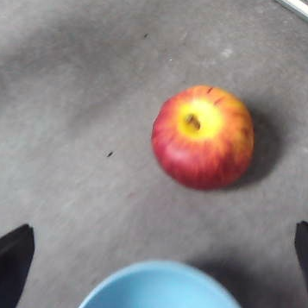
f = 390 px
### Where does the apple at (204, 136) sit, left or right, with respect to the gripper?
I'm going with right.

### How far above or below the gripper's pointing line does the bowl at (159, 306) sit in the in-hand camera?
Jog 12.7 cm down.

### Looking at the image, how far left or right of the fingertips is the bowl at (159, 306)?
Looks like 0.4 cm to the left.

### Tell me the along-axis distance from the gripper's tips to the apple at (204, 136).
I'd say 13.5 cm.

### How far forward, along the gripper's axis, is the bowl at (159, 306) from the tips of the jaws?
10.1 cm from the fingertips.

